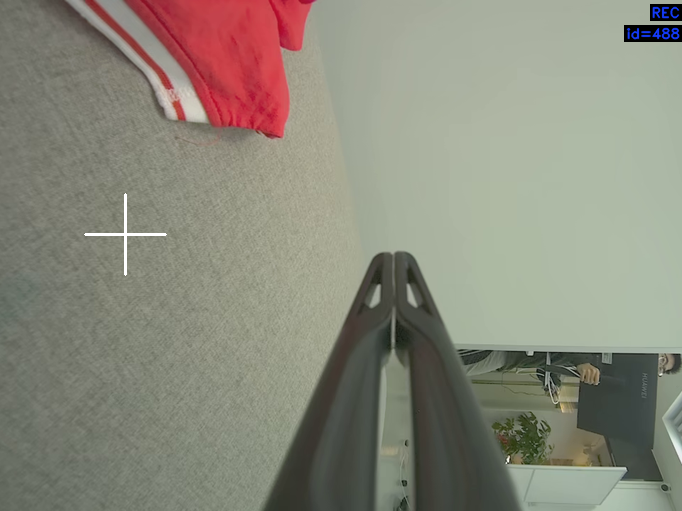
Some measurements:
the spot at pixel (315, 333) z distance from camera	11.8 in
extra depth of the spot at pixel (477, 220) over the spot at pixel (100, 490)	23.0 in
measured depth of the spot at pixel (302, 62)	11.4 in
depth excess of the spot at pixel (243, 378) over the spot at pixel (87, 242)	3.2 in
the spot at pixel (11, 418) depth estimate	4.6 in
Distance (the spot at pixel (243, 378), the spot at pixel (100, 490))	3.2 in
